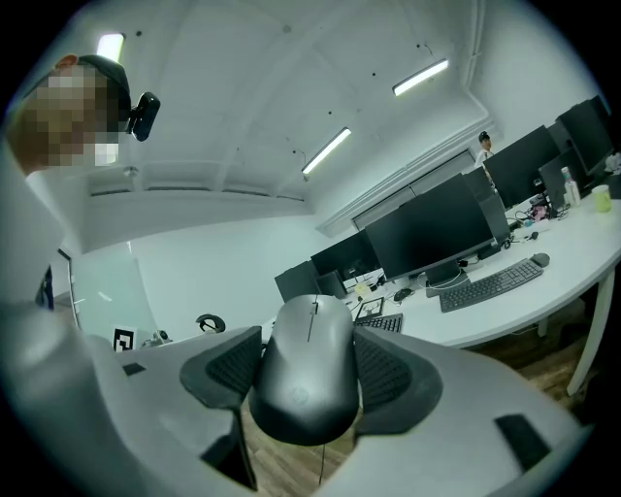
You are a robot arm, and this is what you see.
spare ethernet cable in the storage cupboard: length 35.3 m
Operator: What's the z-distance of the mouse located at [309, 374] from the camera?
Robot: 7 centimetres
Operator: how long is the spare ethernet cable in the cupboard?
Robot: The spare ethernet cable is 35.3 m long.
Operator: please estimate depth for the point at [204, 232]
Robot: 211 centimetres
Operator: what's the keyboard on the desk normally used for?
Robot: typing on a computer
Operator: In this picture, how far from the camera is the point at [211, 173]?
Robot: 238 centimetres
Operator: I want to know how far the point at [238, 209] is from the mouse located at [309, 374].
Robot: 325 centimetres
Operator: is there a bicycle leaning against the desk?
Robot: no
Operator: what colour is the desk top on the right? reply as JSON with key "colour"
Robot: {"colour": "white"}
